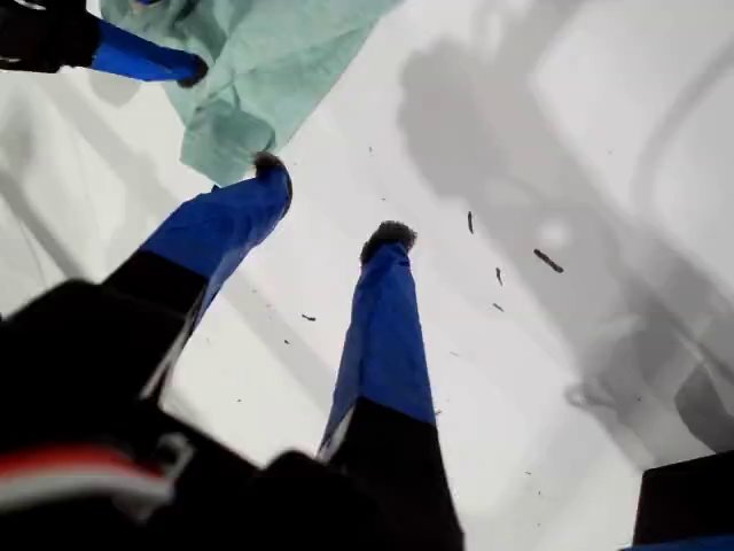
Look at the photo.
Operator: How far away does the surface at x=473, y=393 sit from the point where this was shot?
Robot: 308mm.
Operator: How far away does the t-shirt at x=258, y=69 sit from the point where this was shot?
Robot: 301mm.
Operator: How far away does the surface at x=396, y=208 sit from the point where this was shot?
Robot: 294mm.
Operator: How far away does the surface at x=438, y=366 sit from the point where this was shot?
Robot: 314mm.
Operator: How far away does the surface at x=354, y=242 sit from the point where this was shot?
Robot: 318mm.
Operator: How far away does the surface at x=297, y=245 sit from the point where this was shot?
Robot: 344mm.
